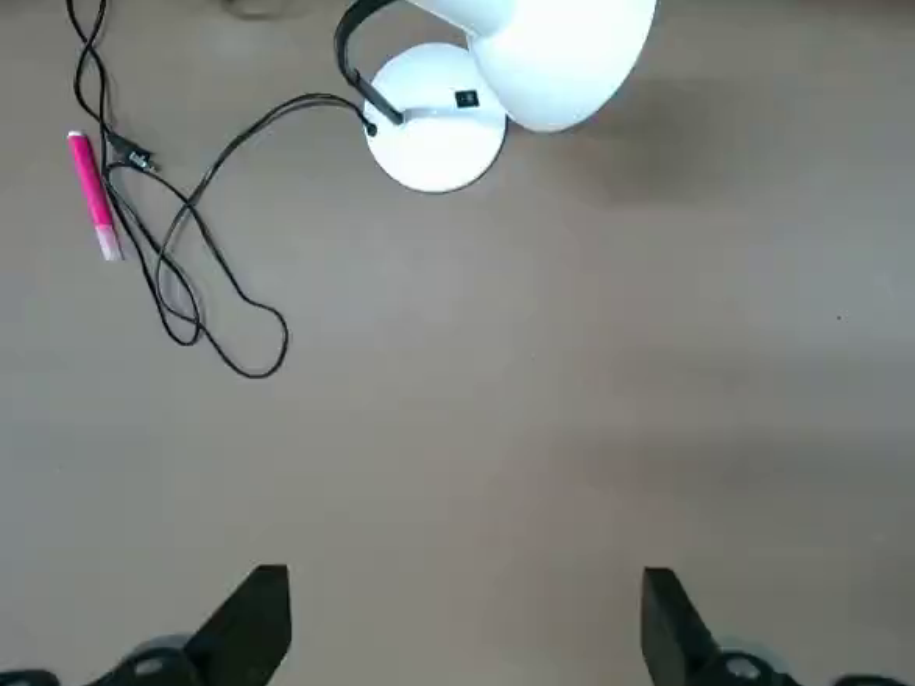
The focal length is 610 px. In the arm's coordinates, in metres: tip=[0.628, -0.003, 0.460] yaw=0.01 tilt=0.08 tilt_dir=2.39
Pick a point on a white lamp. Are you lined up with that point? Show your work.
White lamp: pixel (546, 61)
Where the gripper would land: (527, 398)
Gap right in the image ≈ 0.019 m
Gap up in the image ≈ 0.202 m
Image right, in the arm's axes = (cos(yaw), sin(yaw)) = (cos(0.01), sin(0.01)) = (1.000, 0.010)
Image up, in the arm's axes = (-sin(yaw), cos(yaw)) = (-0.010, 1.000)
Move = gap right × image right + gap up × image up = 0.019 × (1.000, 0.010) + 0.202 × (-0.010, 1.000) = (0.017, 0.202) m
Goal = tip + move = (0.628, -0.003) + (0.017, 0.202) = (0.645, 0.199) m
Length of the move = √(0.017² + 0.202²) = 0.203 m
Lined up (within 0.02 m)? 0.203 ≥ 0.02, so no
